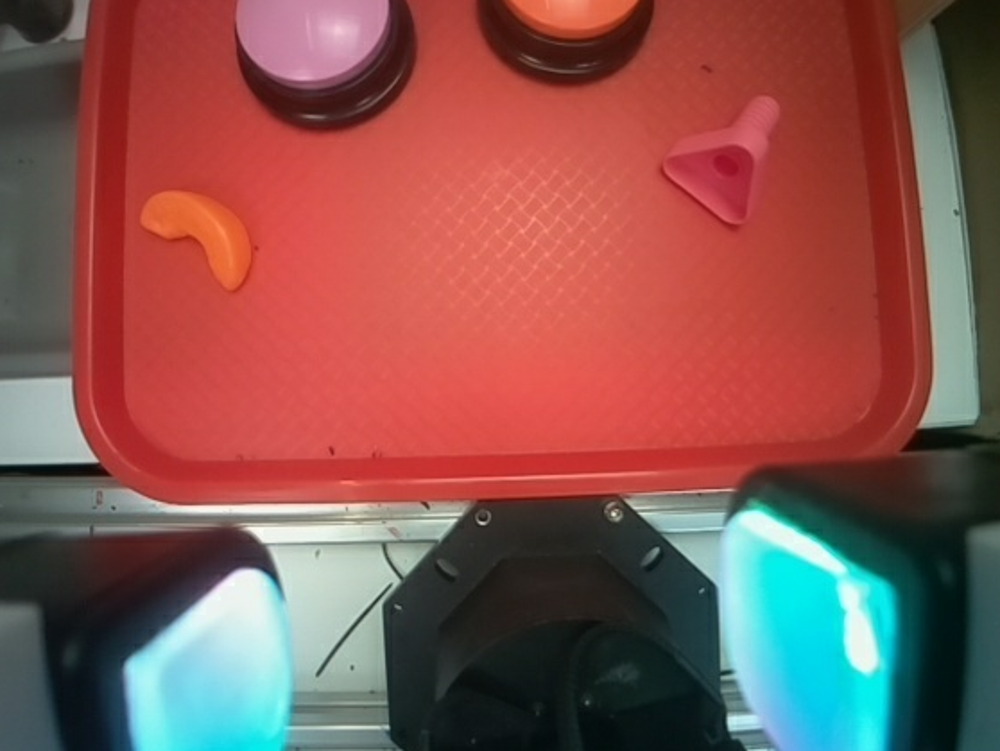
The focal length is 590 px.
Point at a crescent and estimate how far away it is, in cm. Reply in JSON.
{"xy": [219, 228], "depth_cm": 26.9}
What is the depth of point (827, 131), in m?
0.288
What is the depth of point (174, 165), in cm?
28.3
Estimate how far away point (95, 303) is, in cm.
26.8
